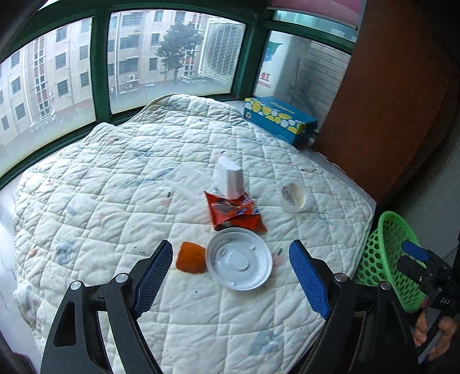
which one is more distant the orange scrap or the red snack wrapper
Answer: The red snack wrapper is farther.
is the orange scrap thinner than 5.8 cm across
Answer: yes
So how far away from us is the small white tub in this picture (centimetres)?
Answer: Its depth is about 33.4 cm.
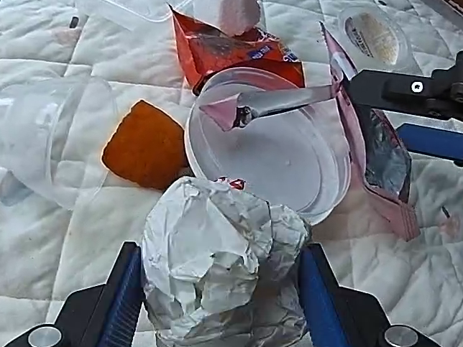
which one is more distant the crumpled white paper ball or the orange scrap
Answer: The orange scrap is farther.
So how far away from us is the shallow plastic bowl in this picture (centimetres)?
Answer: Its depth is about 25.9 cm.
